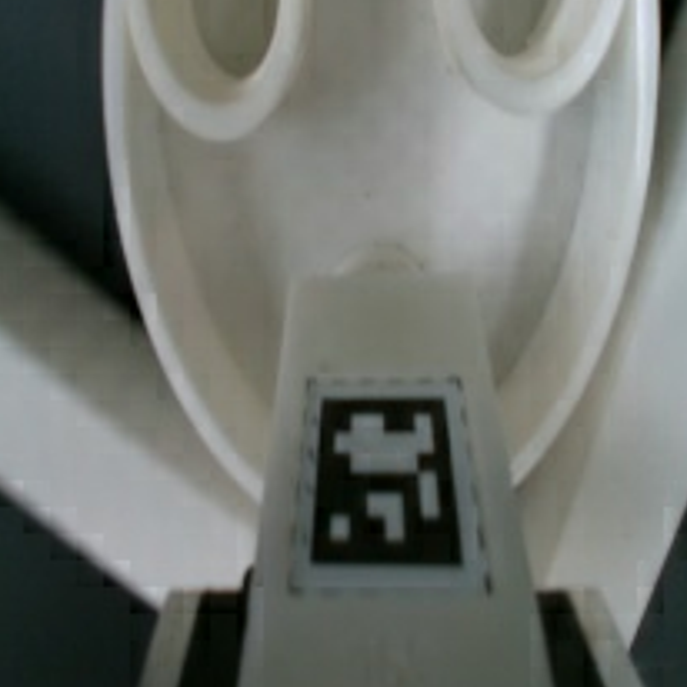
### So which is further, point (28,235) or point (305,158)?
point (28,235)

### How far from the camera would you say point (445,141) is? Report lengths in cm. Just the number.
10.9

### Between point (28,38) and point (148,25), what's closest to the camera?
point (148,25)

